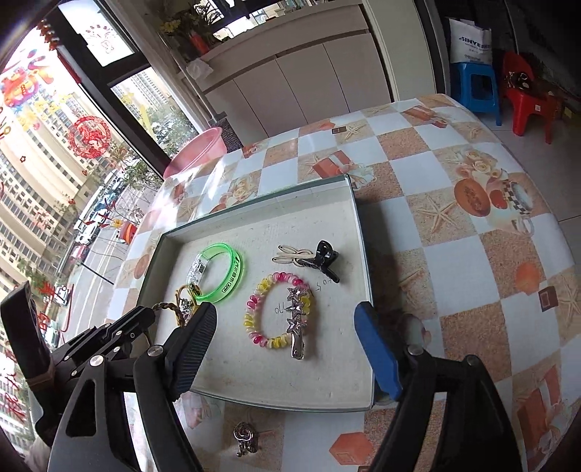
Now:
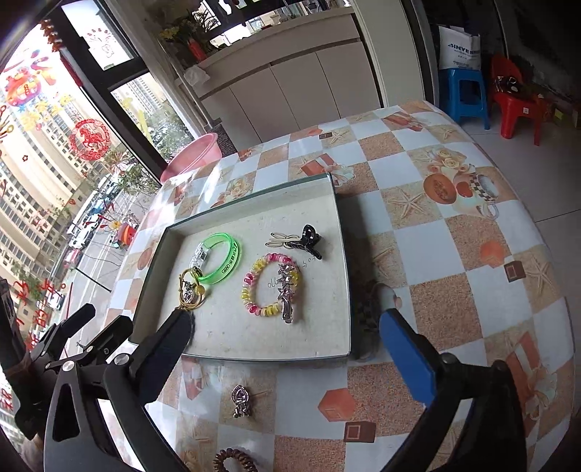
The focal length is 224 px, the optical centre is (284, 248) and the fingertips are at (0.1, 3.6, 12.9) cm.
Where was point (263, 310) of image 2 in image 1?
[269, 341]
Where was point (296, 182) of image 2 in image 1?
[308, 185]
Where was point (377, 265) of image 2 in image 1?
[404, 291]
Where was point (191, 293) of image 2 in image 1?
[188, 313]
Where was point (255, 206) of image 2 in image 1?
[260, 212]
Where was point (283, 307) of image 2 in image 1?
[293, 341]
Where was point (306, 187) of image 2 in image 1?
[320, 191]
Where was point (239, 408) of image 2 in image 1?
[243, 446]
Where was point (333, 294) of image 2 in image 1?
[352, 326]
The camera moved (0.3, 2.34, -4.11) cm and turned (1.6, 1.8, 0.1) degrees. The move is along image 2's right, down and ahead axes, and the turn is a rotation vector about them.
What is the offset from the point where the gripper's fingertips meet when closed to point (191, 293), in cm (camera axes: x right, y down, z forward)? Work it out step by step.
Match in image 1: (188, 313)
Lens distortion: too large to triangulate
Depth ≈ 27.8 cm
Right of the camera ≈ -12.6 cm
Down from the camera ≈ 6.1 cm
From the fingertips = (right, down, depth) - fingertips = (-12.6, 6.1, 27.8) - (0.1, 3.6, 12.9) = (-12.7, 2.5, 14.9) cm
Between the fingers? no
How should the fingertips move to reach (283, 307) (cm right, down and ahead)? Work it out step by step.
Match in image 1: (293, 341)
Lens distortion: too large to triangulate
Depth ≈ 20.9 cm
Right of the camera ≈ -0.1 cm
Down from the camera ≈ 5.7 cm
From the fingertips = (right, down, depth) - fingertips = (-0.1, 5.7, 20.9) - (0.1, 3.6, 12.9) = (-0.2, 2.1, 8.0) cm
Between the fingers? no
